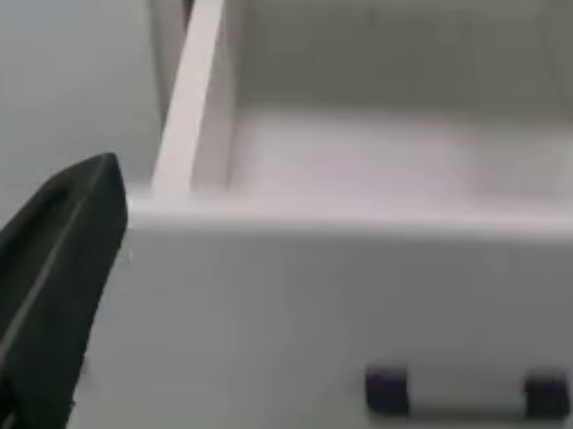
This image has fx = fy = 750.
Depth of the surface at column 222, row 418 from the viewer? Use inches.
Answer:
15.7 inches
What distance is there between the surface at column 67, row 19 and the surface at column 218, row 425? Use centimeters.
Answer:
28.9 centimeters
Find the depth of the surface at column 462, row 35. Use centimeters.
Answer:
70.6 centimeters
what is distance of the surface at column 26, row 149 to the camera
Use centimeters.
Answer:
59.8 centimeters
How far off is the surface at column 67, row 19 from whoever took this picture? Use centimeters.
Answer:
51.3 centimeters
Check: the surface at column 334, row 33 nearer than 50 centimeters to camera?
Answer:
Nope
